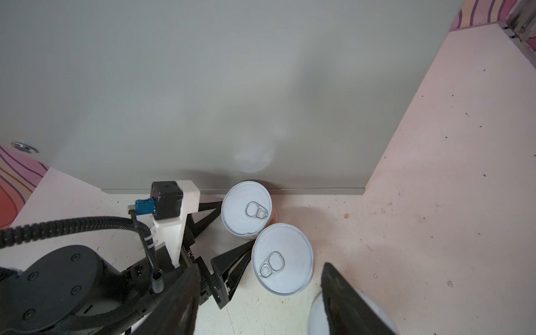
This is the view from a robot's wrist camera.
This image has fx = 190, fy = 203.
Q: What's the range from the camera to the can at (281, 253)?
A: Roughly 22.9 cm
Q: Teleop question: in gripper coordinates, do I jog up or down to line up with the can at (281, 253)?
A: Down
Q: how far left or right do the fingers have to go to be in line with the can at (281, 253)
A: Right: 3.2 cm
